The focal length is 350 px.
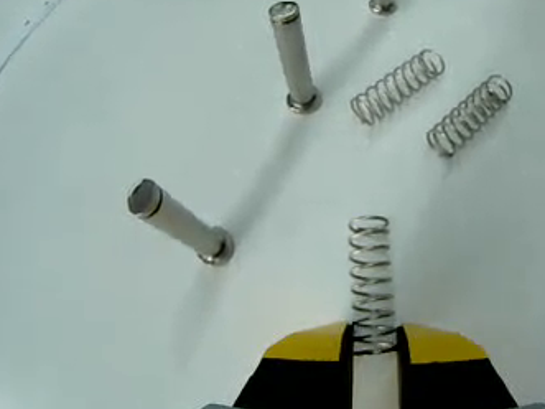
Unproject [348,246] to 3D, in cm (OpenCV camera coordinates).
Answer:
(3.0, 1.7, 13.9)

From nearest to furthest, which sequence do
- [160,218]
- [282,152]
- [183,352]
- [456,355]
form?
[456,355], [160,218], [183,352], [282,152]

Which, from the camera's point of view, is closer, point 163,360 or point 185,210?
point 185,210

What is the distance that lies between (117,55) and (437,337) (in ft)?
0.847

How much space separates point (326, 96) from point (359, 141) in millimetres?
31

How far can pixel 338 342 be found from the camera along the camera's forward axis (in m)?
0.096

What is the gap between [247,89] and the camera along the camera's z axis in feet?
0.591

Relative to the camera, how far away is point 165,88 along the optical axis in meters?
0.196

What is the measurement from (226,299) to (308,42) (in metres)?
0.143

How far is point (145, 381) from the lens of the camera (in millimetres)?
139

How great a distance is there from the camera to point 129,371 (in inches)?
5.61

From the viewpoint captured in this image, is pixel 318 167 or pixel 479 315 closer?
pixel 479 315

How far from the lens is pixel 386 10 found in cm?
18.2

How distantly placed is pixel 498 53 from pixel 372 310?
0.158 metres

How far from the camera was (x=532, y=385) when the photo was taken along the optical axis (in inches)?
3.87

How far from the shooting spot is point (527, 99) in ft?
0.461

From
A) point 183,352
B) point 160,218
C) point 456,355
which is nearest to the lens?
point 456,355

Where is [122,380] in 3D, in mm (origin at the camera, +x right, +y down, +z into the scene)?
(-77, 82, 142)

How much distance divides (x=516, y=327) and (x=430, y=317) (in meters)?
0.037

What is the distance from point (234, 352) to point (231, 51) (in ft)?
0.528

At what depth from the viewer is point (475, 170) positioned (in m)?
0.136

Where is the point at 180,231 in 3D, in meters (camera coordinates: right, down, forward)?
(-0.032, 0.009, 0.117)

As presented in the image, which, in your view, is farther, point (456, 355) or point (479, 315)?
point (479, 315)
